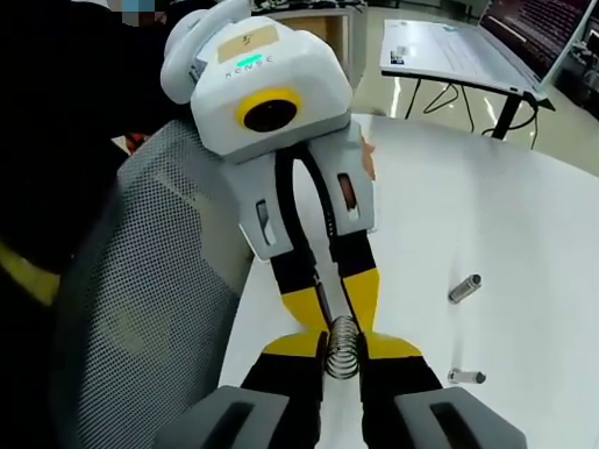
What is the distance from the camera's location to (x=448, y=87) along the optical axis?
1.613 metres

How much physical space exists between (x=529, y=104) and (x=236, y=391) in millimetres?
411

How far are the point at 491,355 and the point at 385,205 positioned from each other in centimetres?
23.1

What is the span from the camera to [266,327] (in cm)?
24.8

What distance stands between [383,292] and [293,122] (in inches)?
8.10

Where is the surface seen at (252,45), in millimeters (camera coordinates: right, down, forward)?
(-21, -69, 76)

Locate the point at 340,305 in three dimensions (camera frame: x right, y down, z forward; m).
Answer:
(0.041, 0.086, 0.248)

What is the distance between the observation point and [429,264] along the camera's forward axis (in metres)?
0.251

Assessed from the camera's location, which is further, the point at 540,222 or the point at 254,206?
the point at 540,222

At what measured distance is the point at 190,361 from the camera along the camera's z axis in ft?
0.757

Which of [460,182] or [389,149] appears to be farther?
[389,149]

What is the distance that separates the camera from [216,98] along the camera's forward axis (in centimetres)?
7.9

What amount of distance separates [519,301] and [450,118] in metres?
1.760

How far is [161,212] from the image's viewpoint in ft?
0.727

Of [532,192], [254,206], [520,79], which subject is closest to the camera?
[254,206]

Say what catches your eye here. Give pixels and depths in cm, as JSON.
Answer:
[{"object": "thin metal pin", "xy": [466, 287], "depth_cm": 18.7}, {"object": "spring", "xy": [342, 353], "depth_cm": 10.8}]

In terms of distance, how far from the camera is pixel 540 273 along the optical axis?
204mm

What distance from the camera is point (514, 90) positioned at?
0.660 feet
